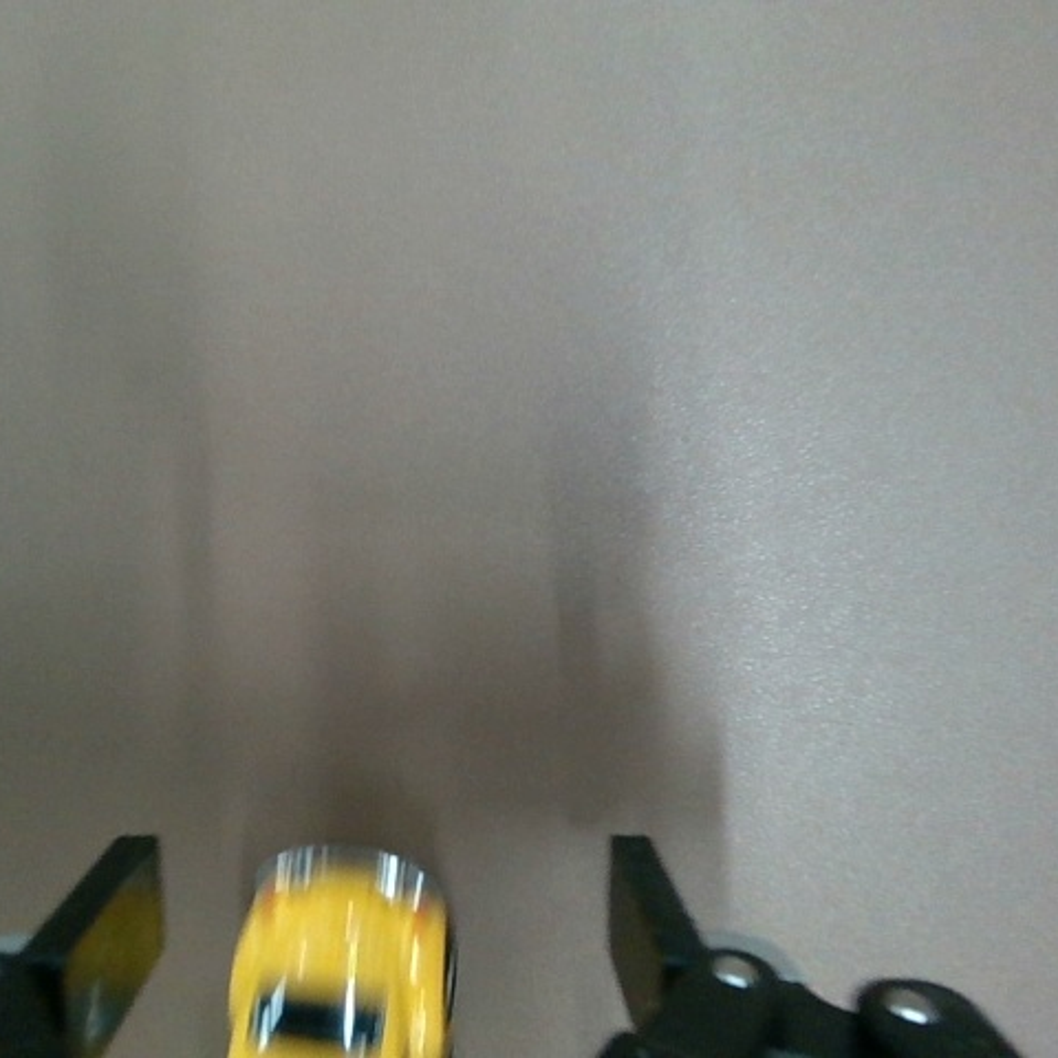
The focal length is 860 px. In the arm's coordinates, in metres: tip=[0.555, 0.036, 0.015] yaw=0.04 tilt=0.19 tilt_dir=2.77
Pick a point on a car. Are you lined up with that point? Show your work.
Car: pixel (342, 966)
Where the gripper would land: (416, 814)
Gap right in the picture ≈ -0.009 m
Gap up in the picture ≈ -0.021 m
Picture right, in the arm's axes = (cos(yaw), sin(yaw)) = (cos(0.04), sin(0.04)) = (0.999, 0.040)
Picture up, in the arm's axes = (-sin(yaw), cos(yaw)) = (-0.040, 0.999)
Move = gap right · picture right + gap up · picture up = -0.009 · (0.999, 0.040) + (-0.021) · (-0.040, 0.999) = (-0.008, -0.021) m
New position = tip + move = (0.555, 0.036) + (-0.008, -0.021) = (0.547, 0.015) m
Distance to move = √((-0.008)² + (-0.021)²) = 0.022 m
Lined up (within 0.02 m)? 0.022 ≥ 0.02, so no
